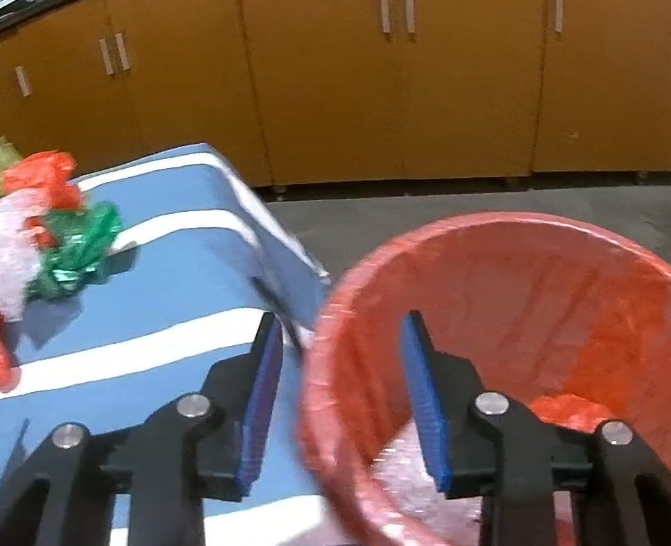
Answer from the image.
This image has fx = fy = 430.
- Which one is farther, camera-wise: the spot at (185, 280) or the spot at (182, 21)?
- the spot at (182, 21)
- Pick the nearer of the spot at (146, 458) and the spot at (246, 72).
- the spot at (146, 458)
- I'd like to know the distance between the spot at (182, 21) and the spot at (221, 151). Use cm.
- 38.8 cm
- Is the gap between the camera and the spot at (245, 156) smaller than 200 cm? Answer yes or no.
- yes
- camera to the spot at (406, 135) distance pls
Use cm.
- 108.7 cm
